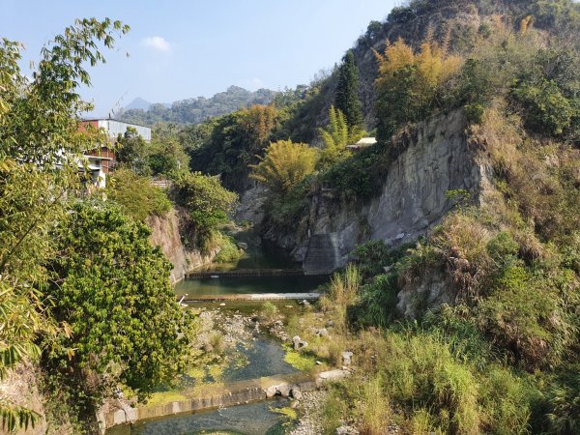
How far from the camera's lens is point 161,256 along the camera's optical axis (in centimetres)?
879

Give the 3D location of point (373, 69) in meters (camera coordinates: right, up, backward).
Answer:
(9.23, 16.38, -46.09)

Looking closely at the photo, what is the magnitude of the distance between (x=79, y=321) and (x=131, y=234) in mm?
2031

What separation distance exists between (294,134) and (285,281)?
29409mm

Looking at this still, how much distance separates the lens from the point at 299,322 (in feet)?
47.7

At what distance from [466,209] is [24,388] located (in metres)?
13.4

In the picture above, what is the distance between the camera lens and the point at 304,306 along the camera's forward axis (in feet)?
53.1

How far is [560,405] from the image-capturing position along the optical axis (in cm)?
739

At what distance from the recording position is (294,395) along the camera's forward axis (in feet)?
32.4

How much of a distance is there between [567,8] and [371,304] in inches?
1606

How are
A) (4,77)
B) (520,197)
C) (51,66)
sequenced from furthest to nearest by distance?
(520,197) → (51,66) → (4,77)

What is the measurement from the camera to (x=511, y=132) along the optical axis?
1605 cm

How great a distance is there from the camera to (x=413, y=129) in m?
20.0

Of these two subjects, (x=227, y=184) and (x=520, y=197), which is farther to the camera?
(x=227, y=184)

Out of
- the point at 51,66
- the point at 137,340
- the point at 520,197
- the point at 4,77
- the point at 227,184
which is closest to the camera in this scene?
the point at 4,77

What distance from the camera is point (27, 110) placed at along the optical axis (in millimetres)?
4992

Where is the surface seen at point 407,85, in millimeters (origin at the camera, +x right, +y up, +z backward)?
(5699, 6402, -20266)

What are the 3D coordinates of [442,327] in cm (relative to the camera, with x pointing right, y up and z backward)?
(384, -277, -1054)

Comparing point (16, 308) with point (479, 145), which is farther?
point (479, 145)

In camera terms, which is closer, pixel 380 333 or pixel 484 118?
pixel 380 333

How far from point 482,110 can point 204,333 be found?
13.2m

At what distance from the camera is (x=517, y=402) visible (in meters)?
8.00

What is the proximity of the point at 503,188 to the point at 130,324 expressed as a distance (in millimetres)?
13255
